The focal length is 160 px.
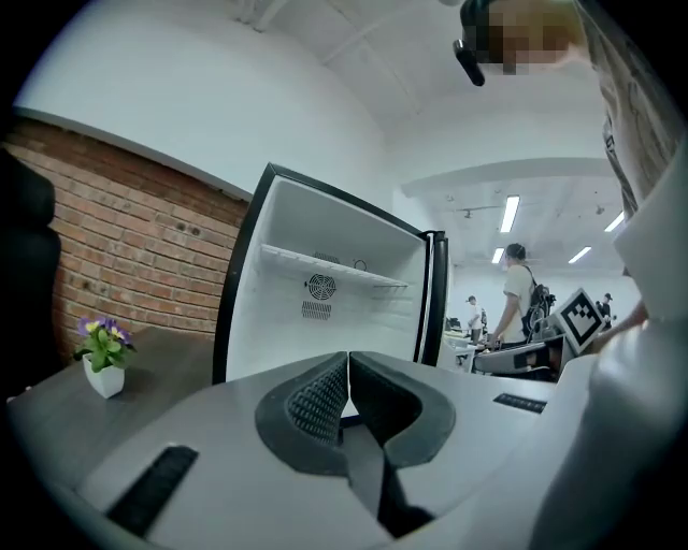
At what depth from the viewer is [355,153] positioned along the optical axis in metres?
1.15

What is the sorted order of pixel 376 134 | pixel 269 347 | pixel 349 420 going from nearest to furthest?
pixel 349 420 → pixel 269 347 → pixel 376 134

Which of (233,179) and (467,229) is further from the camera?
(467,229)

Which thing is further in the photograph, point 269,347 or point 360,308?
point 360,308

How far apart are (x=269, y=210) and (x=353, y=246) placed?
0.26 meters

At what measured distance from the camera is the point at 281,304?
0.42 m

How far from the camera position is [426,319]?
348 mm

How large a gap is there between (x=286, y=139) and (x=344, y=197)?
0.81m

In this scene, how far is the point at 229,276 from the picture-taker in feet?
0.66

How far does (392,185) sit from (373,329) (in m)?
1.24

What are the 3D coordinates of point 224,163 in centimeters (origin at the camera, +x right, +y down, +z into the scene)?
(-51.6, -46.6, 51.6)

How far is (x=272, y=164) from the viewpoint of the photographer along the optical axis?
23.9 centimetres

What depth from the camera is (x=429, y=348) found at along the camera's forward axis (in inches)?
13.02

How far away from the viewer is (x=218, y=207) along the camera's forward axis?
24.82 inches

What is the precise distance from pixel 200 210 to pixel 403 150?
1791 mm

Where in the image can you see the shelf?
(323, 264)

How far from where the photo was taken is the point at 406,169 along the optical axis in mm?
1326

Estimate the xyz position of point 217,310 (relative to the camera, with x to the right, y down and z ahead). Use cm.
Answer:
(-60.1, 17.9, 63.8)
